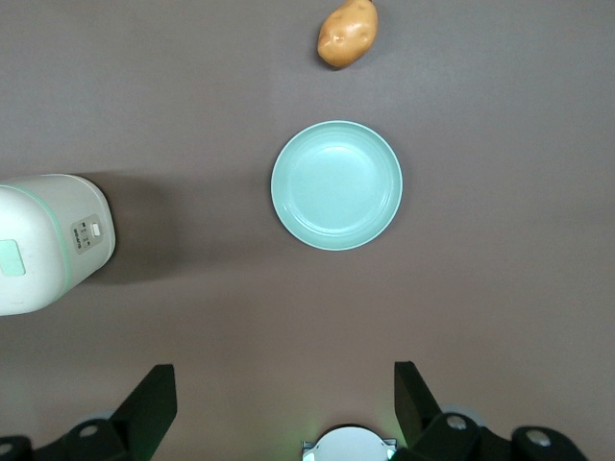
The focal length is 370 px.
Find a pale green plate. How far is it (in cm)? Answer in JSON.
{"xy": [335, 184], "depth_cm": 57.5}
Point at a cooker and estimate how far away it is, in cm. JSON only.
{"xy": [48, 241], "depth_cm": 44.0}
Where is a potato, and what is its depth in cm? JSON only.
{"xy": [347, 34], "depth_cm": 48.0}
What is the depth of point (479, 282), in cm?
62.8
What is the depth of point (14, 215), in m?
0.419
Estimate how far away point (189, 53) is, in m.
0.534
